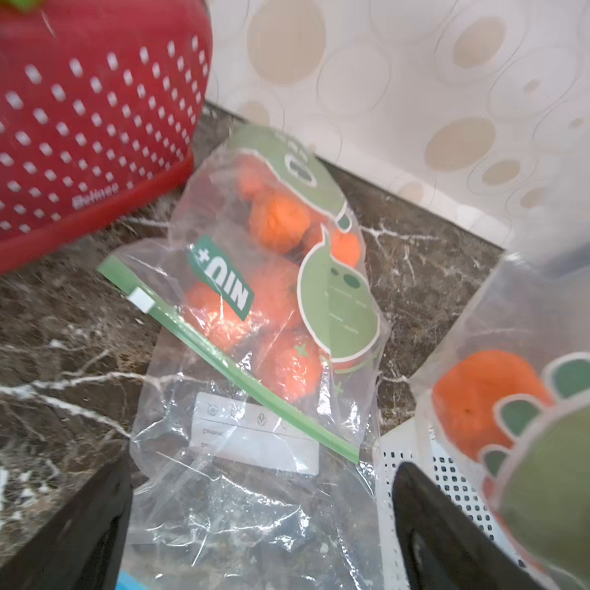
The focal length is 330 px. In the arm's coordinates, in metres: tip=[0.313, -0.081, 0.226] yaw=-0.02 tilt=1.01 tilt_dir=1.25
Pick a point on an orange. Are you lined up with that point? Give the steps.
Orange: at (279, 222)
Going straight down, the gripper lands at: (143, 476)
Gap right in the picture ≈ 0.072 m
Gap up in the picture ≈ 0.189 m
Picture right, in the arm's axes = (cos(yaw), sin(yaw)) = (cos(-0.02), sin(-0.02)) = (1.000, -0.020)
Picture up, in the arm's axes = (-sin(yaw), cos(yaw)) = (0.020, 1.000)
Move = gap right × picture right + gap up × picture up = 0.072 × (1.000, -0.020) + 0.189 × (0.020, 1.000) = (0.076, 0.188) m
Goal = tip + move = (0.313, -0.081) + (0.076, 0.188) = (0.389, 0.107) m
Distance to move = √(0.076² + 0.188²) = 0.203 m
Lined up (within 0.02 m)? 0.203 ≥ 0.02, so no
